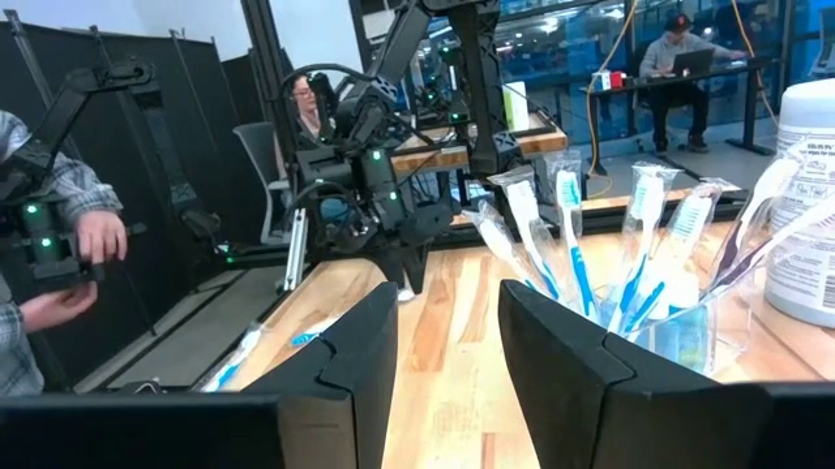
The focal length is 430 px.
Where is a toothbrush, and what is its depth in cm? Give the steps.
Position in the image: (770, 188)
Edges: (718, 262), (790, 158)
Span in pixels = sqrt((790 - 718)^2 + (262 - 158)^2) = 126 px
Physical span: about 9.9 cm
Depth = focal length * physical span / span in pixels = 430 * 9.9 / 126 = 33.8 cm
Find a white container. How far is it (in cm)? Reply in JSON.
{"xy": [801, 278], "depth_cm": 39.1}
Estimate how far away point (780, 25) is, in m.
4.13
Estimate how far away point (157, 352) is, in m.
2.33
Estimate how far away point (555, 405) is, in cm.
8.0
